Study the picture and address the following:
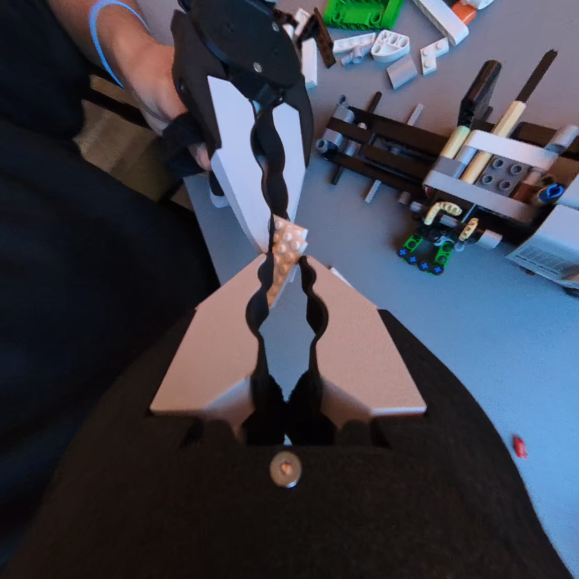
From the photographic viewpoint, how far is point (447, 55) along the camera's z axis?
175mm

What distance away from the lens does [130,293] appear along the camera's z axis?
0.267 meters

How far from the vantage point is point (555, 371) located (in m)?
0.163

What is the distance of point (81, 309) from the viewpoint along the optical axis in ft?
0.762

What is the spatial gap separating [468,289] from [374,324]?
0.133m

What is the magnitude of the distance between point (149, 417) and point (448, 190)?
0.537ft

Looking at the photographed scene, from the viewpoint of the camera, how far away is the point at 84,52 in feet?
0.950

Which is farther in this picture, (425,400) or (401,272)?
(401,272)

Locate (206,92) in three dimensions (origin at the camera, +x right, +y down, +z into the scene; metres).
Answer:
(-0.044, -0.104, 0.140)

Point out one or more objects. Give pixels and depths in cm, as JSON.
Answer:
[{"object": "half-built model", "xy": [488, 170], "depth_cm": 13.2}]

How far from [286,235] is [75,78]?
0.355 metres

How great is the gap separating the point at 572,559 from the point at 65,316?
39.3 centimetres

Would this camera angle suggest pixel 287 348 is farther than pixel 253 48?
Yes

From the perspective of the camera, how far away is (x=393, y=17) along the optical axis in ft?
0.600

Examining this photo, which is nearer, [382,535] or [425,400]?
[382,535]

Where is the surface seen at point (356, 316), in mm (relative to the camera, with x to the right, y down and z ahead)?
(23, 9, 92)

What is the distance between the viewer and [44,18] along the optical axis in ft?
0.861

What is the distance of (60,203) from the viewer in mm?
248
